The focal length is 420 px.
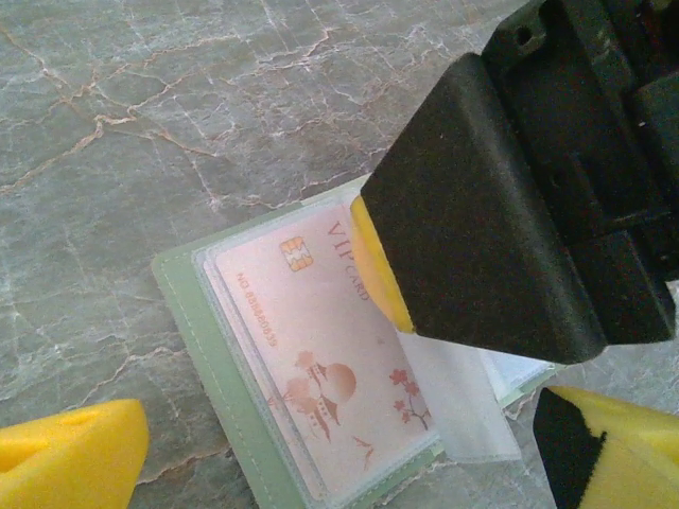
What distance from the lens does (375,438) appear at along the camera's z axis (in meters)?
0.14

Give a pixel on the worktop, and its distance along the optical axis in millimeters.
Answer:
(159, 106), 165 millimeters

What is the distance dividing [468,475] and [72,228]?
0.17 m

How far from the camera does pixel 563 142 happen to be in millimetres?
72

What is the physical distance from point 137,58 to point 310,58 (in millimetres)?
72

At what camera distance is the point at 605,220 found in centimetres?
6.9

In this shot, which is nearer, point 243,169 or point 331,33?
point 243,169

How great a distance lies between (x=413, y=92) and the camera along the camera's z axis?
0.631 feet

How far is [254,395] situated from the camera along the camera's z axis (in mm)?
141

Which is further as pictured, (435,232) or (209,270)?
(209,270)

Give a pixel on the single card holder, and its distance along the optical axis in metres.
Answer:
(202,350), 0.142 metres

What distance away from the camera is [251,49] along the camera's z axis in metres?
0.18

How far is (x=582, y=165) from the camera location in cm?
7.0

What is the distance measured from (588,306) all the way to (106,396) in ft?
0.45

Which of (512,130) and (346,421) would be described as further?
(346,421)

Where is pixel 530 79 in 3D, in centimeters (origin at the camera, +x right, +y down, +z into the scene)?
(3.5, -3.1, 7.3)

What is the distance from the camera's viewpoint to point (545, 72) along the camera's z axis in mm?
71

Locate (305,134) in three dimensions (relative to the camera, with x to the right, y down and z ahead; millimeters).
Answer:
(-12, -51, 174)

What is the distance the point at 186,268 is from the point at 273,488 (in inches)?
3.12
